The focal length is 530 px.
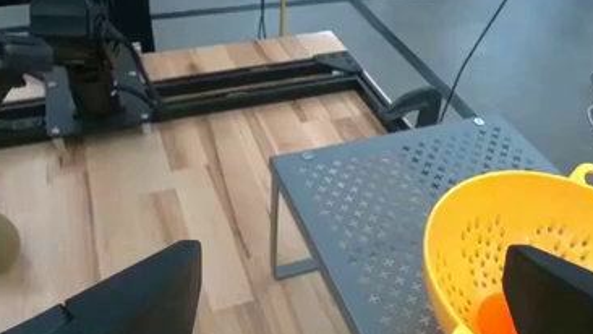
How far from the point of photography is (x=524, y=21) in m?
3.090

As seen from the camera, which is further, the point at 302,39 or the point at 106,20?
the point at 302,39

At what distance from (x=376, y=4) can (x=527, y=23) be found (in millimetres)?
903

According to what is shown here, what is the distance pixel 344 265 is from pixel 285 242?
0.215 meters

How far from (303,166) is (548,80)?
8.351 ft

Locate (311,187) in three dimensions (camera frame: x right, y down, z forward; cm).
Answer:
(1.2, 1.6, 40.9)

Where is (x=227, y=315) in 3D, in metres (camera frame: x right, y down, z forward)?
(-0.064, 0.140, 0.495)

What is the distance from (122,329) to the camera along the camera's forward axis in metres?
0.068

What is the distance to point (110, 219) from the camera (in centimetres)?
57.9

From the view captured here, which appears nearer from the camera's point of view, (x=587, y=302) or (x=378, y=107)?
(x=587, y=302)

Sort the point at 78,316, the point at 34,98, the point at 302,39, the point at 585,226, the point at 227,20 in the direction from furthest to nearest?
the point at 227,20, the point at 302,39, the point at 34,98, the point at 585,226, the point at 78,316

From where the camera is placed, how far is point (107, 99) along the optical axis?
0.671 meters

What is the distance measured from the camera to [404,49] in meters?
2.757

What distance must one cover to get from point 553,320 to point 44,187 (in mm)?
618

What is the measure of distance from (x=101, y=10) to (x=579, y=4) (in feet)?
11.574

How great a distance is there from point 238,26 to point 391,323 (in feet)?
8.833

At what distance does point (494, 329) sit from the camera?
29.5 cm

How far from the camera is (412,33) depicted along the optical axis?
2907mm

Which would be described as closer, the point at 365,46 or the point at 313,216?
the point at 313,216

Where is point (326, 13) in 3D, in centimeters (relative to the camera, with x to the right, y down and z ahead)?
(17.6, -88.2, 302.9)

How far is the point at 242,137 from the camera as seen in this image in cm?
69.9

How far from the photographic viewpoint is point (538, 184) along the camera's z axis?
0.328 metres

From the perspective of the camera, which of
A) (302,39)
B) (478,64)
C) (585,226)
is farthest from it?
(478,64)
